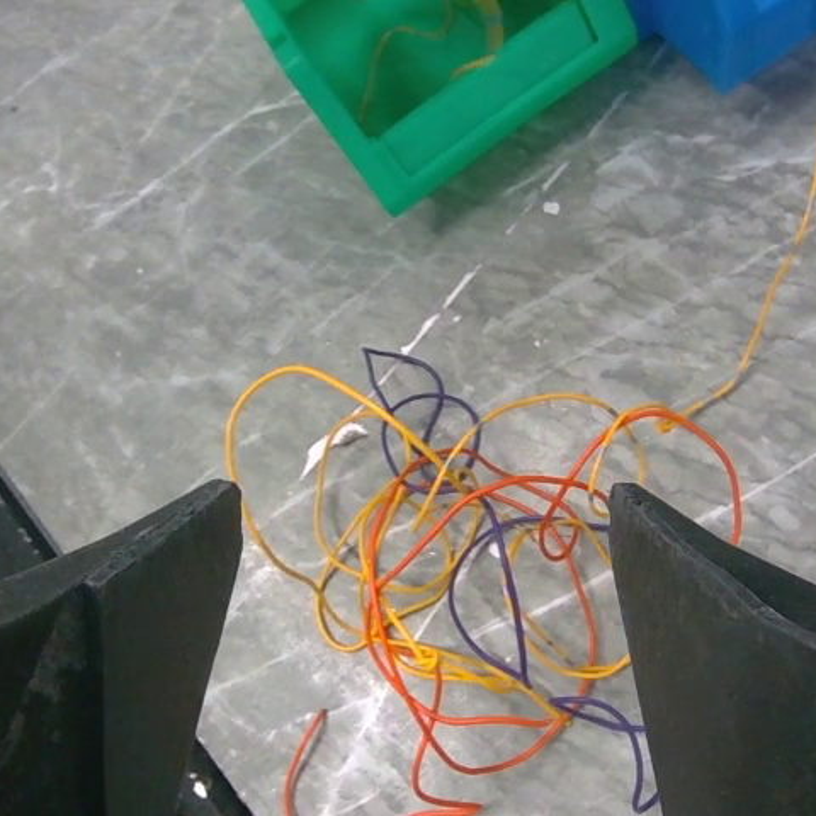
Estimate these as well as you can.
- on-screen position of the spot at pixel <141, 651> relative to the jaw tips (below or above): Below.
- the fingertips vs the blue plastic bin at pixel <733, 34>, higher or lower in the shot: Lower.
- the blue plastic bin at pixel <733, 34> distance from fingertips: 8.0 in.
